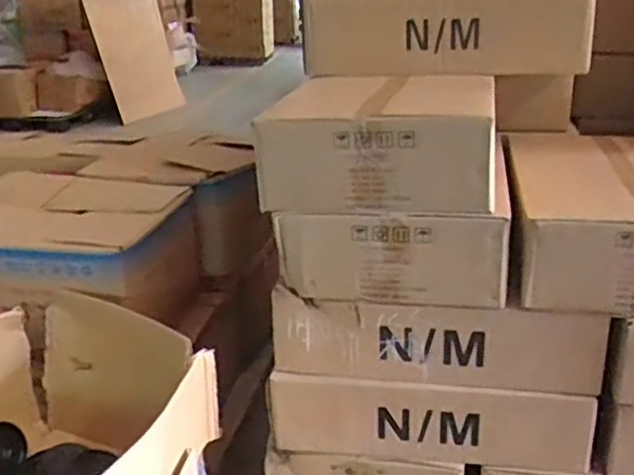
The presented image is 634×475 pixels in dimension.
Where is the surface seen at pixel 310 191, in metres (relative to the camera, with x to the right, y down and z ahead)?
(-0.012, -0.089, 1.327)

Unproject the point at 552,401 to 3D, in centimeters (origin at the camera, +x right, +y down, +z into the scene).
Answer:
(47.3, 33.0, 137.0)

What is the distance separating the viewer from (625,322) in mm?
1275

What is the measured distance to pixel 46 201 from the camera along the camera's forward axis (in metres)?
1.879

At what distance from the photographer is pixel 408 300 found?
1341mm

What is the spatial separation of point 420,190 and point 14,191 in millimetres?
1207

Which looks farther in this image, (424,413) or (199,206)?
(199,206)

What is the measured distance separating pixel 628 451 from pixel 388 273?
0.627 metres

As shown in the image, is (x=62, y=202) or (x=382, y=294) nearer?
(x=382, y=294)

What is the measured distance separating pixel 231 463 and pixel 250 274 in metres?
0.599

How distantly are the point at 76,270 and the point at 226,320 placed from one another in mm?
727

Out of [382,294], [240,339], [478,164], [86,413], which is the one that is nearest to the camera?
[478,164]

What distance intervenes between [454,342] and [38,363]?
3.321 ft

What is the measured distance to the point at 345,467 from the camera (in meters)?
1.504

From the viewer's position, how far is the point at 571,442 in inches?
55.37

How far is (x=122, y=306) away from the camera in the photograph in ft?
5.250

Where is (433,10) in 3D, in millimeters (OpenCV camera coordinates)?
(267, -521, 1571)

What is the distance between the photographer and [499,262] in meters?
1.272

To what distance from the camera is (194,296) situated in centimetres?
216.4

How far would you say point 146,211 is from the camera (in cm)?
185.4

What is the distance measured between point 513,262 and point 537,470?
454mm

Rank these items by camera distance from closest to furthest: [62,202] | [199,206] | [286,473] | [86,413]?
[286,473], [86,413], [62,202], [199,206]
